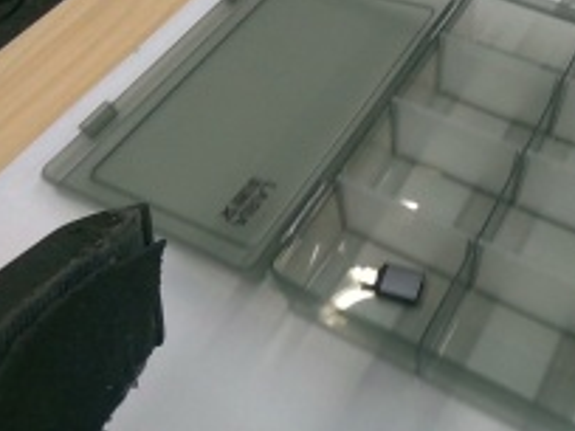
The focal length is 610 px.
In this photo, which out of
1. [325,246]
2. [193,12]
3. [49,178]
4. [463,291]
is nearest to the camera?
[463,291]

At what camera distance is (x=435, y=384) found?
0.245m

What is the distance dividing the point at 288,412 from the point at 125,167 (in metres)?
0.148

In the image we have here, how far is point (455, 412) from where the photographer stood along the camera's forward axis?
238 mm

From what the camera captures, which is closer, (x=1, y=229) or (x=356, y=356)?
(x=356, y=356)

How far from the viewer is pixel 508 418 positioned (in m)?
0.231

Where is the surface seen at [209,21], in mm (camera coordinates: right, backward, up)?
(-44, -368, 114)

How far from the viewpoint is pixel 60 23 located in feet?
1.397

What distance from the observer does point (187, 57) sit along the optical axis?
357mm

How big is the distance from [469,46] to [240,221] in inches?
5.35

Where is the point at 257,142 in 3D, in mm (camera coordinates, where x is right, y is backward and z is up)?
(-14, -317, 37)

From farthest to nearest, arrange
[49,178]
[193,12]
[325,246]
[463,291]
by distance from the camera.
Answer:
[193,12], [49,178], [325,246], [463,291]

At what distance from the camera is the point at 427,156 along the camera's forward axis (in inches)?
11.38

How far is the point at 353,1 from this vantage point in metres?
0.355

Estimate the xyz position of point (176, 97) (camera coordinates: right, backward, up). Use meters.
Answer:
(-0.058, -0.343, 0.064)

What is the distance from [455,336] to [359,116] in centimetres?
12.5

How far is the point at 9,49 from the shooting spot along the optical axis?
420mm

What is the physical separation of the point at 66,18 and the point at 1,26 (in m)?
1.203

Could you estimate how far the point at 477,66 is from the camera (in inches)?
11.41

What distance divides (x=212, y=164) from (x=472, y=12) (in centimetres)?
15.9

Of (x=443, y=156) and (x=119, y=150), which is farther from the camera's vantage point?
(x=119, y=150)

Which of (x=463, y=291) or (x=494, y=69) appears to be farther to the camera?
(x=494, y=69)

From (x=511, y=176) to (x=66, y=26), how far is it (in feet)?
1.019
